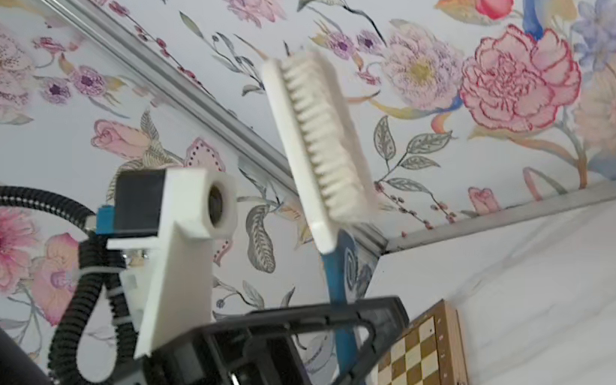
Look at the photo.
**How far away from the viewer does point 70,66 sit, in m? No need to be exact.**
0.80 m.

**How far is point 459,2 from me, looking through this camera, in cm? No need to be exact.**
51 cm.

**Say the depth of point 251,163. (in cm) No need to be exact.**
90 cm.

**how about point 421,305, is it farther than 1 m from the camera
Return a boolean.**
False

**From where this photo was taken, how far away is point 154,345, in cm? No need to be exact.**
23 cm.

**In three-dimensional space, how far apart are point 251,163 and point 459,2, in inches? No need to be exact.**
19 in.

